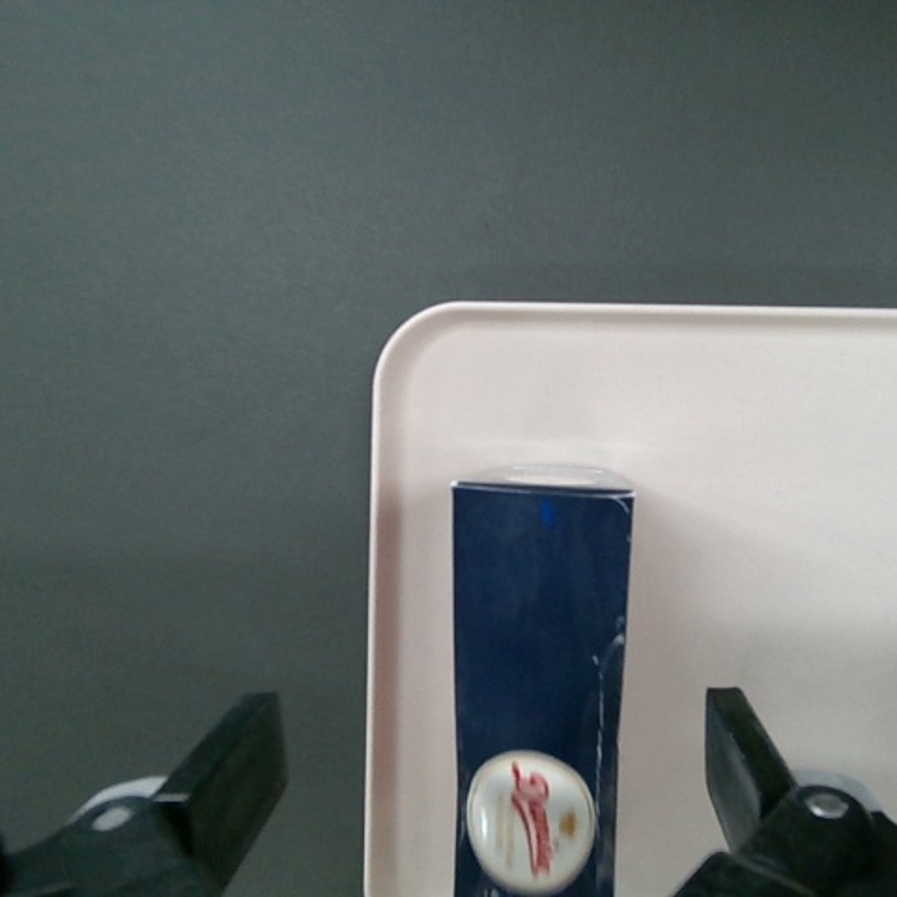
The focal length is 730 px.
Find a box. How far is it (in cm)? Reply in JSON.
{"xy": [541, 654], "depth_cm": 20.7}
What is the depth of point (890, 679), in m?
0.306
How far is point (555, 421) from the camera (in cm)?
31.4
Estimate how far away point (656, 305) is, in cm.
30.7
